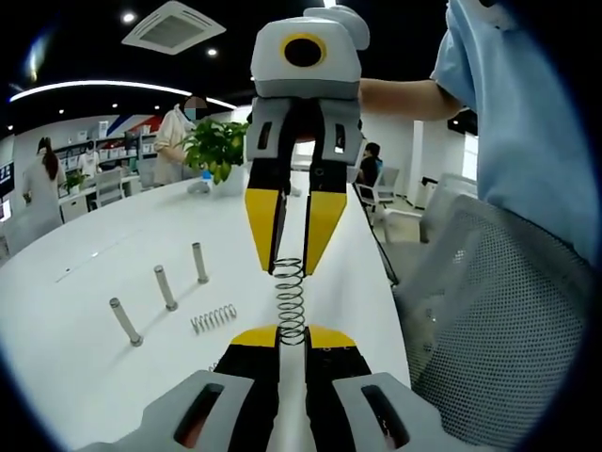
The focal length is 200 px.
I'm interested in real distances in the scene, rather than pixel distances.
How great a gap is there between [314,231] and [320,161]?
0.044 meters

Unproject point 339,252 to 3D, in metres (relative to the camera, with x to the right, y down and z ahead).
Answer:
(0.079, 0.035, 0.359)

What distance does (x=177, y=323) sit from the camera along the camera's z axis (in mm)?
178

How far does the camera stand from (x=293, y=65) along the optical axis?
9.4cm

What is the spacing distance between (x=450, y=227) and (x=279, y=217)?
215 millimetres

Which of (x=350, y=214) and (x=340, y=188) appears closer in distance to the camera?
(x=340, y=188)

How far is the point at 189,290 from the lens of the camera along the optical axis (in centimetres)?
23.4

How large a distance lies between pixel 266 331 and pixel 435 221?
4.012 feet

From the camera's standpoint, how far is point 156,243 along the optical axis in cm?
35.0

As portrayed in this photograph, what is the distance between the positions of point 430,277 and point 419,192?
424.0 cm

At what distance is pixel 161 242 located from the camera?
354 mm

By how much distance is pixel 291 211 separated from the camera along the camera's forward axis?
1.923ft

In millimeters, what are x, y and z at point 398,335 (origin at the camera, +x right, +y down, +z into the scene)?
(113, 112, 177)

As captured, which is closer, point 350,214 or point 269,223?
point 269,223

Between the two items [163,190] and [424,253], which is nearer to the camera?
[424,253]

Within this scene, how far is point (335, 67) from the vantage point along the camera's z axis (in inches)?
3.70

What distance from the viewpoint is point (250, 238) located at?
399 mm
